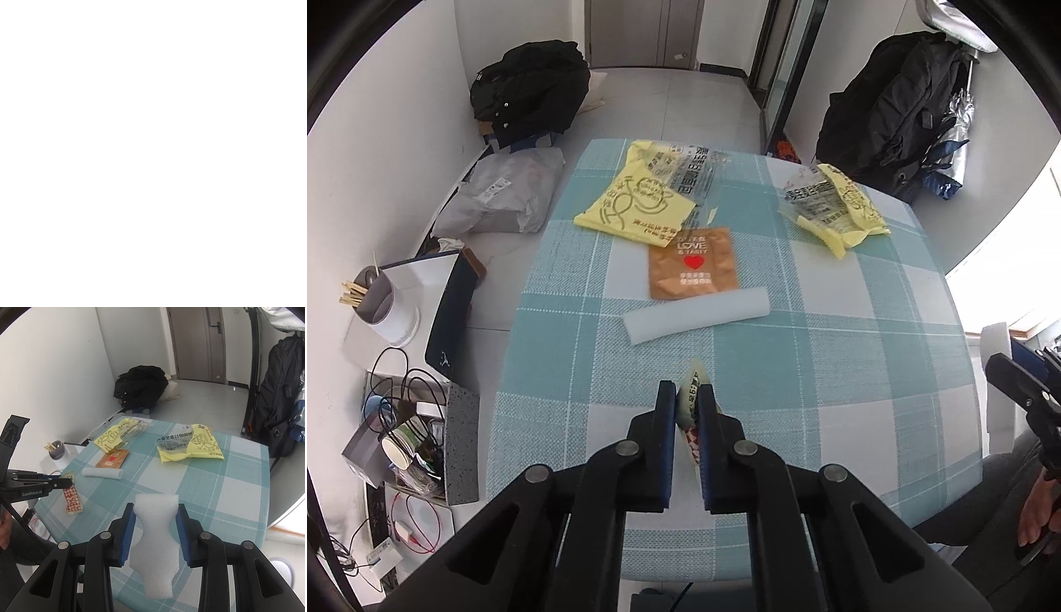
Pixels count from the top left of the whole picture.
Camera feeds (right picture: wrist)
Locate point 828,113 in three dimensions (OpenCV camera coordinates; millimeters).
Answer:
(356, -514, 513)

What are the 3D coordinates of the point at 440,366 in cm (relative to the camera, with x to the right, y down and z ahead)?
(-44.1, 8.1, 38.5)

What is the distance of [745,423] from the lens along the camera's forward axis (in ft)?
0.550

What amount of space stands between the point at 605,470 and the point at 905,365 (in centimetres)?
24.9

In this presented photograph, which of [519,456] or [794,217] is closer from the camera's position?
[519,456]

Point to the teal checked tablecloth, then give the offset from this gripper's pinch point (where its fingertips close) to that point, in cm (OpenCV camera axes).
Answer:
[849, 358], offset (12.6, -0.7, 6.4)

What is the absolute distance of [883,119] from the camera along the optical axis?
0.311m

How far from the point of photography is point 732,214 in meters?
0.241

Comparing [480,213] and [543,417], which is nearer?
[543,417]

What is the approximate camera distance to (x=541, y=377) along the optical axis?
0.533 feet

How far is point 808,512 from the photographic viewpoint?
63 mm

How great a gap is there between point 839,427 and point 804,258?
140mm

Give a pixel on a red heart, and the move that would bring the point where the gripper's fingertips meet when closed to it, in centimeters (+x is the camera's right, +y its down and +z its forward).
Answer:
(693, 260), offset (0.8, -7.9, 7.7)

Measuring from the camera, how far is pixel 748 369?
0.600 ft

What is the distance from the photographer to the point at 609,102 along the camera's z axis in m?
1.179

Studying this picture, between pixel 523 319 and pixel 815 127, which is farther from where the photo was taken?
pixel 815 127

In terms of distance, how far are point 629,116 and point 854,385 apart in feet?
4.702

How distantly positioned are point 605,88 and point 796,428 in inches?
76.06

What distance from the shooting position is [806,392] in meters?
0.180
